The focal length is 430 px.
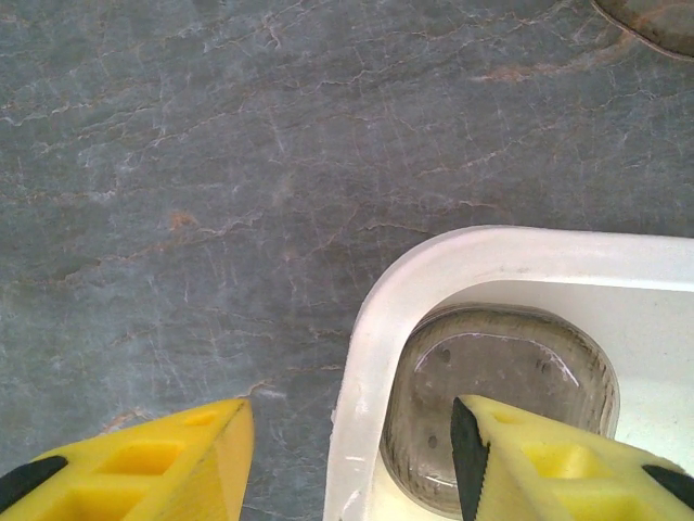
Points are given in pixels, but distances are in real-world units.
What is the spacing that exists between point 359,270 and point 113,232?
0.177m

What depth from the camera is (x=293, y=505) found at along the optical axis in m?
0.328

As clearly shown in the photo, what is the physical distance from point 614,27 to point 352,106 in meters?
0.169

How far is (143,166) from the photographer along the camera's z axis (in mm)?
294

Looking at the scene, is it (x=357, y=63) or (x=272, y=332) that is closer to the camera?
(x=357, y=63)

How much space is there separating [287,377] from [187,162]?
0.168 metres

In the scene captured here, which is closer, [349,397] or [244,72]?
[349,397]

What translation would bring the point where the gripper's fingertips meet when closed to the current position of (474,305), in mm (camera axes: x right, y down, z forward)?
(83, -7, 177)

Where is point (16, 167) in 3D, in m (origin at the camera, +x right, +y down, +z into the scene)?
(-0.230, -0.066, 0.299)

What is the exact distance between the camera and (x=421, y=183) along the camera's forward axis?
0.285 m

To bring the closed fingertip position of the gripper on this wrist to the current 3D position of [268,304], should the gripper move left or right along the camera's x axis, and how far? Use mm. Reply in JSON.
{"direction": "left", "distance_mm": 53}

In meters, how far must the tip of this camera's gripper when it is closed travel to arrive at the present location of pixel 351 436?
0.035

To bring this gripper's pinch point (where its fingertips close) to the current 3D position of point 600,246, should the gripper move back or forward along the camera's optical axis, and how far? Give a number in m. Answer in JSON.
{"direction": "forward", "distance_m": 0.018}

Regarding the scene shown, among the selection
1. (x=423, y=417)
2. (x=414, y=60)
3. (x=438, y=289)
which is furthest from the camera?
(x=423, y=417)

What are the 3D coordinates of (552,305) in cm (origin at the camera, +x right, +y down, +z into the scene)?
(14.0, 2.9, 28.2)

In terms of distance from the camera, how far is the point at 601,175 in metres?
0.277

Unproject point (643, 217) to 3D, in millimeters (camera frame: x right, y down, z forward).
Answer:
(200, -29, 279)

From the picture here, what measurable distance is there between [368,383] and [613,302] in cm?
23.3

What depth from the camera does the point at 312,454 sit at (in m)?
0.320

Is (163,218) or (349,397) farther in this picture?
(163,218)

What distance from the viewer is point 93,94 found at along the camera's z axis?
0.288 meters

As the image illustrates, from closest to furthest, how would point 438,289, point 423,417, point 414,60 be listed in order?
point 438,289, point 414,60, point 423,417

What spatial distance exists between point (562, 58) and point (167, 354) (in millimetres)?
336

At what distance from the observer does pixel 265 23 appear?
0.900ft

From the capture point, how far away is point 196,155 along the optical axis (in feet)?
0.953

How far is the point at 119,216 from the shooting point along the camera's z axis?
0.986 feet

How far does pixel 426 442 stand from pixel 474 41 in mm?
268
